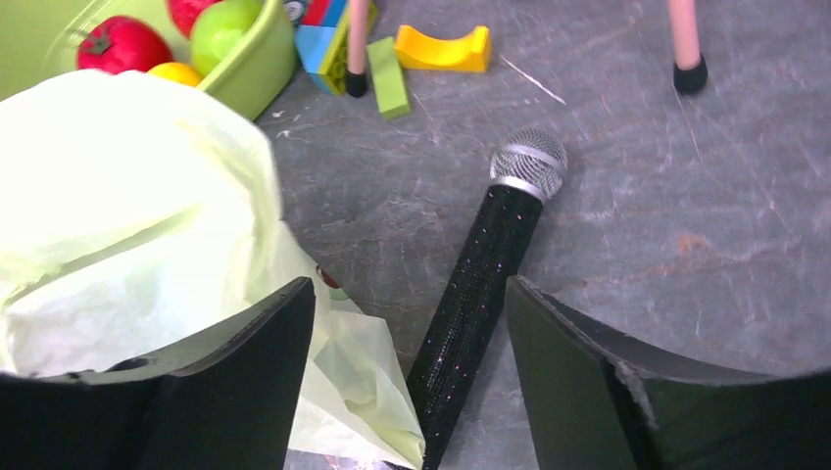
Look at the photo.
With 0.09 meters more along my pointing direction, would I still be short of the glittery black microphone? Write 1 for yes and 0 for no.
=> 1
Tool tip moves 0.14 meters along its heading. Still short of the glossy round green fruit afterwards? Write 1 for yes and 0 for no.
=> 1
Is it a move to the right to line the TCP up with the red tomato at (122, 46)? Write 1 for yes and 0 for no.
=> 0
